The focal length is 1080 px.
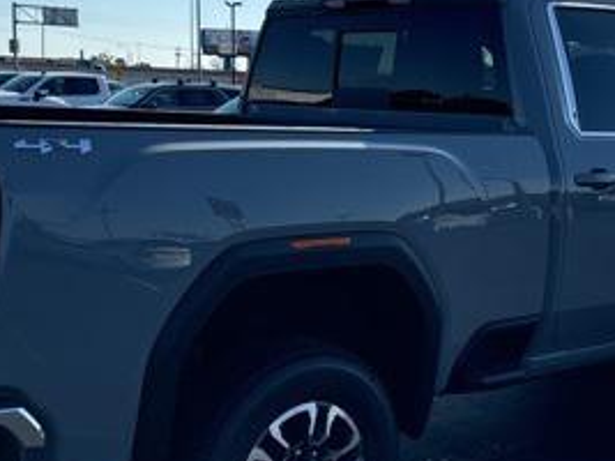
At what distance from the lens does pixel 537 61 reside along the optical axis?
13.4 feet

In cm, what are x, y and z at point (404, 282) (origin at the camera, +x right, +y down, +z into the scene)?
(32, 17, 352)

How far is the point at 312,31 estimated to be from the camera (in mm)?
5010

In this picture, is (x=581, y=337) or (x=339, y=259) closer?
(x=339, y=259)

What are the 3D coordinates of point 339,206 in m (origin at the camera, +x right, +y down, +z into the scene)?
(0.10, -0.07, 3.25)

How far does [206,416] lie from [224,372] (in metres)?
0.14

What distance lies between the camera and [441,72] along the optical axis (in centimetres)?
436

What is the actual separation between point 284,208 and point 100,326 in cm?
65

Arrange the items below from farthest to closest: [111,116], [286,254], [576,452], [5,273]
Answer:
[576,452] > [111,116] > [286,254] > [5,273]

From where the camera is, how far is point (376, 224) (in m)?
3.36

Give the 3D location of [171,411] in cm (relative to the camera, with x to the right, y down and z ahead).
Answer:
(-38, 50, 301)

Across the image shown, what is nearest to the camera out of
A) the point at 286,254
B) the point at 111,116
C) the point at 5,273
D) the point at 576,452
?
the point at 5,273

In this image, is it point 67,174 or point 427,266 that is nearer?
point 67,174

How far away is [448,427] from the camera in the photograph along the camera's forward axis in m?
5.44

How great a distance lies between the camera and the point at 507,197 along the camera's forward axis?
3780 mm

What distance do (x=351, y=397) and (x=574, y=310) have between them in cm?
120

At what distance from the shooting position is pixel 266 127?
3.22 metres

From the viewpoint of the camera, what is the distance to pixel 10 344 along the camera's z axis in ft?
8.70

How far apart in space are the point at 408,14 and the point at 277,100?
930 millimetres

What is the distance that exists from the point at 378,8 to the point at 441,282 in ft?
5.08

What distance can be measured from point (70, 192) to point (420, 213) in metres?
1.25

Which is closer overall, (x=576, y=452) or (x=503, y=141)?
(x=503, y=141)

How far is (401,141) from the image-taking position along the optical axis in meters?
3.48
